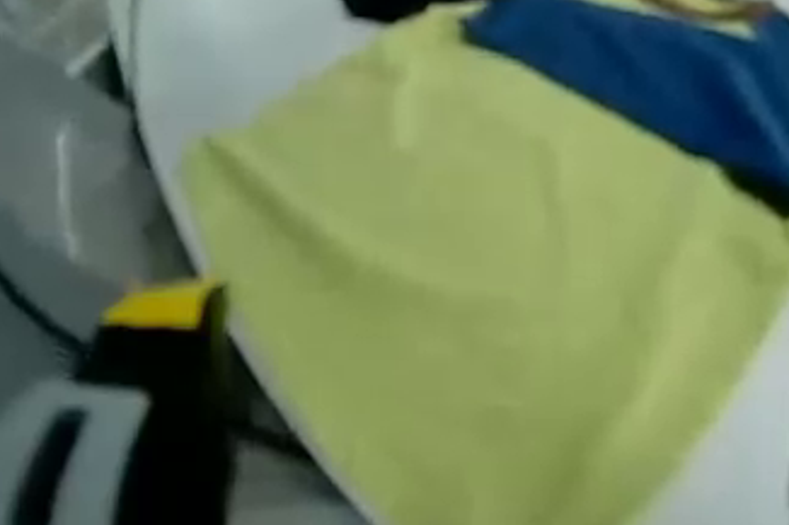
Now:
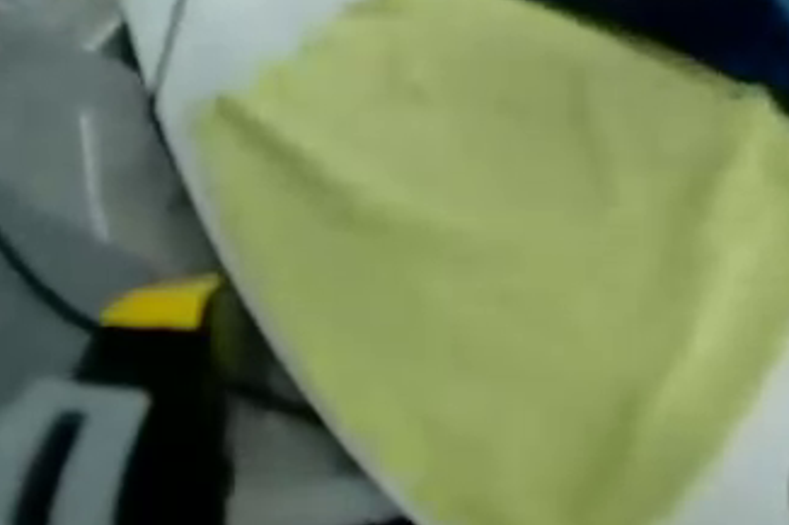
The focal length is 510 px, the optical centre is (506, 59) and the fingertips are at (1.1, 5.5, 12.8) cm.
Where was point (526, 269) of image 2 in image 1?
[491, 318]
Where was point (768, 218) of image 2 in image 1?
[716, 285]
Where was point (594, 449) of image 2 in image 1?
[552, 480]
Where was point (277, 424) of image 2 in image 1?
[261, 454]
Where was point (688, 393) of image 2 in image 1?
[639, 435]
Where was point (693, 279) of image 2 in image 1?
[645, 333]
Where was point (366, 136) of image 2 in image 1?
[347, 186]
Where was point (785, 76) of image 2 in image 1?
[737, 152]
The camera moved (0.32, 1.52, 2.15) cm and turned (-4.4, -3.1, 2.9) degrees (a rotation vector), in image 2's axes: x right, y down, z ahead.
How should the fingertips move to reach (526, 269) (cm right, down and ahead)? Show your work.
Same point in image 1: (491, 318)
Lens distortion: too large to triangulate
Depth by eye ≈ 20.3 cm
Right of the camera ≈ 0.8 cm
Down from the camera ≈ 8.9 cm
Offset = (right, down, depth) - fingertips = (0.8, 8.9, 20.3) - (1.1, 5.5, 12.8) = (-0.3, 3.4, 7.5) cm
If I closed now, would that point be between the fingertips? no
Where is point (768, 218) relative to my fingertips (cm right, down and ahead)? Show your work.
Same point in image 1: (716, 285)
Lens distortion: too large to triangulate
Depth by eye ≈ 19.4 cm
Right of the camera ≈ 11.4 cm
Down from the camera ≈ 7.0 cm
Offset = (right, down, depth) - fingertips = (11.4, 7.0, 19.4) - (1.1, 5.5, 12.8) = (10.3, 1.5, 6.6) cm
If I closed now, would that point be between the fingertips? no
